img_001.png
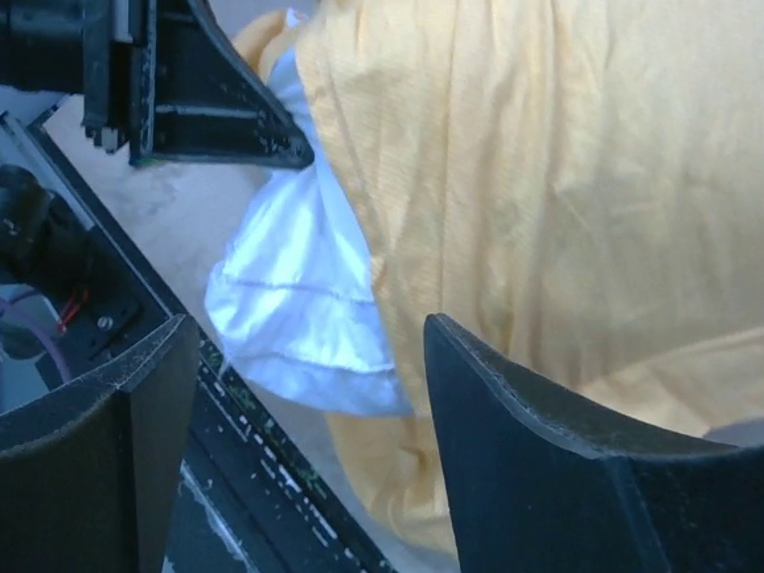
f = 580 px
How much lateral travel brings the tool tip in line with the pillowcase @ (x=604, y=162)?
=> 108 mm to the right
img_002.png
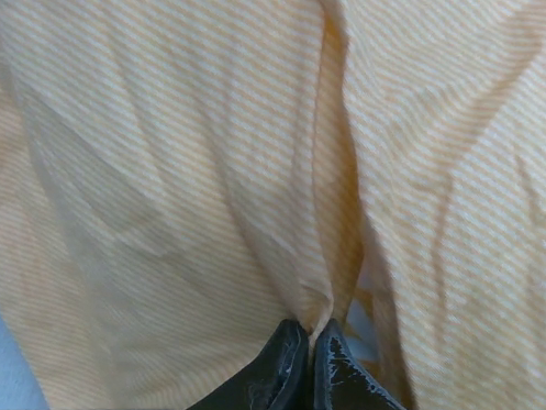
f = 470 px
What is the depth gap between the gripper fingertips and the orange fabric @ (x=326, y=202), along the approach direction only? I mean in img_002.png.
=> About 35 mm
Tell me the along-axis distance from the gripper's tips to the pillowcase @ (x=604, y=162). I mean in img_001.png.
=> About 80 mm
